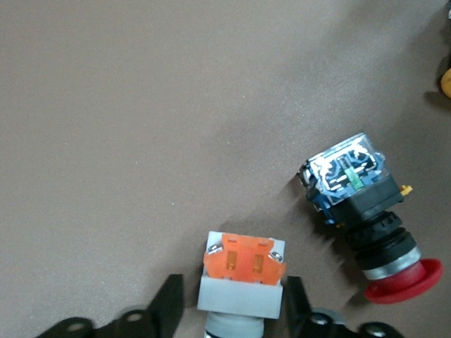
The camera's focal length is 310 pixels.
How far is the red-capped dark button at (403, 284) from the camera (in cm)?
13.9
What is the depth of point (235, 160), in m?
0.17
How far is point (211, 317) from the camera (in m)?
0.14
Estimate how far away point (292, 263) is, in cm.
16.4
